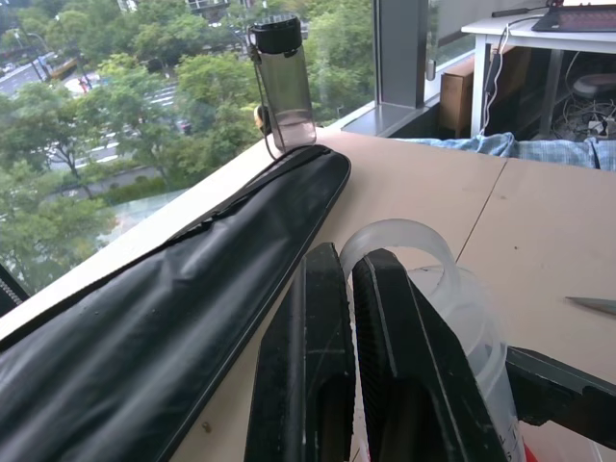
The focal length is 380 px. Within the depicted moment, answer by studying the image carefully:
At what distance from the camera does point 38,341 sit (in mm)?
301

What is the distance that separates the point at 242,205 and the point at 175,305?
136 mm

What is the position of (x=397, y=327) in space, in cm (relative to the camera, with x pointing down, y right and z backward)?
(1.6, 1.5, -6.6)

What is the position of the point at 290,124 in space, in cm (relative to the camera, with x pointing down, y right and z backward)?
(-15.4, -3.1, -52.5)

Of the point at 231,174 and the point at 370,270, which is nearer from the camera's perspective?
the point at 370,270

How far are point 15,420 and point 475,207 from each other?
45.0cm

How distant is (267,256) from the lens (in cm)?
35.1

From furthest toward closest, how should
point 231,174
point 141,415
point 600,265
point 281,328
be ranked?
point 231,174 → point 600,265 → point 141,415 → point 281,328

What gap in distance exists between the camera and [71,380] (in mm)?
279

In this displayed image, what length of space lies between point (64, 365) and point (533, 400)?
0.31m

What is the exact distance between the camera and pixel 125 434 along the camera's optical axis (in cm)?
24.8

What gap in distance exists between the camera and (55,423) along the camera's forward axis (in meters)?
0.26

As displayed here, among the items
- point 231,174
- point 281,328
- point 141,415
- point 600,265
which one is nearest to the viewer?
point 281,328

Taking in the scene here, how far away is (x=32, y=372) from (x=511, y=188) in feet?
1.63

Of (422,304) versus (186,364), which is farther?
(186,364)

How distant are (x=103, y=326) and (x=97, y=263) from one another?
159 mm

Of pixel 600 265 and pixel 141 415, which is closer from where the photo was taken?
pixel 141 415

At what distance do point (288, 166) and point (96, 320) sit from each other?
26.8 centimetres

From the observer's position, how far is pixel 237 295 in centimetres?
32.5

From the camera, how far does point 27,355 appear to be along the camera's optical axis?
0.29m

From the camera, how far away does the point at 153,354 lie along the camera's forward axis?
0.29 m

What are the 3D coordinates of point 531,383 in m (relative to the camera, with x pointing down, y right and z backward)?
(0.059, 0.087, -0.150)

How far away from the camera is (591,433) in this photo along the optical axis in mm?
143
